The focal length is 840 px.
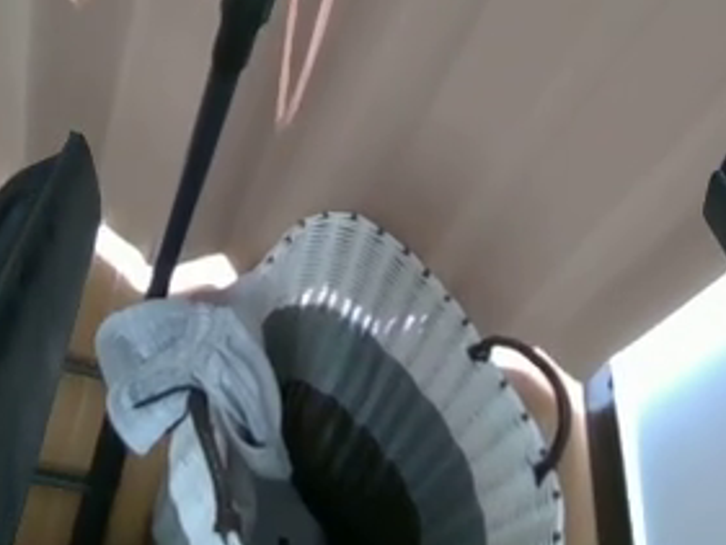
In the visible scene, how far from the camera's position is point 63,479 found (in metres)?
1.046

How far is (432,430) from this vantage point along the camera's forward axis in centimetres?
94.5

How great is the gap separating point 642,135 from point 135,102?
25.10 inches

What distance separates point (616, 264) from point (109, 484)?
0.744 meters

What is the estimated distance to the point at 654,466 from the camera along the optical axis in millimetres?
1194

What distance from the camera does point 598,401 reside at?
1328 millimetres

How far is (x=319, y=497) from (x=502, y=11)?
64.5 cm

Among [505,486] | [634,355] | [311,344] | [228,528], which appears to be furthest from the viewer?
[634,355]

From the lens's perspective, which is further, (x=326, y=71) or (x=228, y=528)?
(x=326, y=71)

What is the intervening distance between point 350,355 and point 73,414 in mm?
369

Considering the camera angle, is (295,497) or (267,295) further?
(295,497)

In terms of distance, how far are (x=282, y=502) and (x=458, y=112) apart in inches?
21.12

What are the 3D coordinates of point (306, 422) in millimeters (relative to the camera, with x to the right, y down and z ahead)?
(-71, 193, 1106)

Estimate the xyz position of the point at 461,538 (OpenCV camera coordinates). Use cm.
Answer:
(10.4, 27.8, 90.4)

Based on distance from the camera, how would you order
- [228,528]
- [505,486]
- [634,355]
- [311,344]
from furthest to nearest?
[634,355] → [311,344] → [505,486] → [228,528]

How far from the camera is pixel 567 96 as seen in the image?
101.4 cm

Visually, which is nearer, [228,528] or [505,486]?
[228,528]

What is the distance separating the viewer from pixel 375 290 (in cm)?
93.2

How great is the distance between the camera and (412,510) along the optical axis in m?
1.013

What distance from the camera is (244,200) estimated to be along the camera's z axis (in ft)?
3.912

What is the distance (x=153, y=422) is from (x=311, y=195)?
542mm

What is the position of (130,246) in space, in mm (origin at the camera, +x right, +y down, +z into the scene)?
(-339, -38, 1235)

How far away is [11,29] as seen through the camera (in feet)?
3.047
